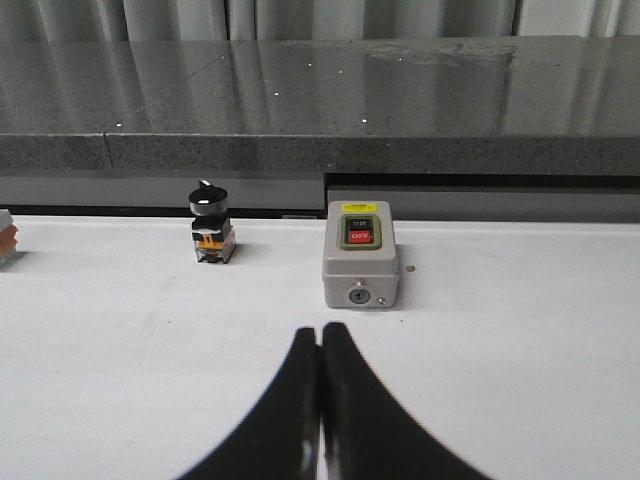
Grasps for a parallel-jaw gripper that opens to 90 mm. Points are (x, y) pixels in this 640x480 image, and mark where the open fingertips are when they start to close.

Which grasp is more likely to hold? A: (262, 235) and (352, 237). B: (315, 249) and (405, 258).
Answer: B

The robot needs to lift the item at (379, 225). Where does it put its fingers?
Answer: [[313, 256], [406, 257]]

